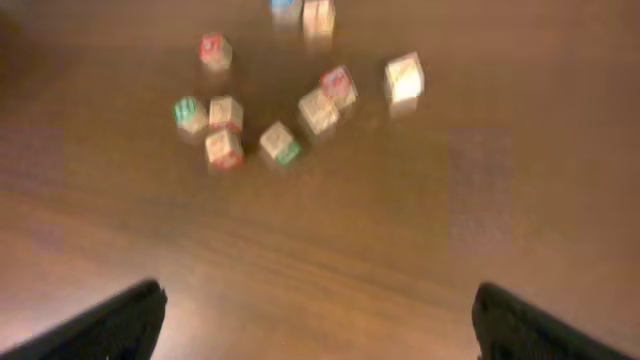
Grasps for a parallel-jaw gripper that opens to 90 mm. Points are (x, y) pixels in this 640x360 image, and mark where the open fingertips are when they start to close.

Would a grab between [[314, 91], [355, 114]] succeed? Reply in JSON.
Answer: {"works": true}

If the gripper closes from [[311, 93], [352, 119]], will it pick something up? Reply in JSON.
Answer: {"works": true}

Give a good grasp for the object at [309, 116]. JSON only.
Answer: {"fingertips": [[306, 89], [358, 122]]}

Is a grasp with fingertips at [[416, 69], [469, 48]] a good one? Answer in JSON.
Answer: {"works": false, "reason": "finger_hits_object"}

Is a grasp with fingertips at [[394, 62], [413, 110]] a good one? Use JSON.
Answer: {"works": true}

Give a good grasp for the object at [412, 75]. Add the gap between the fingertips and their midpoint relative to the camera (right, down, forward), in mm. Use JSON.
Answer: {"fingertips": [[378, 90], [429, 79]], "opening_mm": 56, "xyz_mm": [97, -105, 362]}

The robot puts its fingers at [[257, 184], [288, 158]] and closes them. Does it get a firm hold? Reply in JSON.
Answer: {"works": false, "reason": "finger_hits_object"}

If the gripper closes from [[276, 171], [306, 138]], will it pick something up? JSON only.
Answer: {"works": true}

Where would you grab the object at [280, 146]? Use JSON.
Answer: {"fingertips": [[267, 162], [300, 132]]}

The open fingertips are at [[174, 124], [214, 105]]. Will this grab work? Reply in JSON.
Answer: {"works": true}

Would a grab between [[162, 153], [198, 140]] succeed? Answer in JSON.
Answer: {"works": false, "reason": "misses"}

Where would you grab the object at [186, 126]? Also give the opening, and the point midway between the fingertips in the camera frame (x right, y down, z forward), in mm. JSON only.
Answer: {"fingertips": [[181, 135], [208, 100]], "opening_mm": 59, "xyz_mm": [-163, -81, 433]}

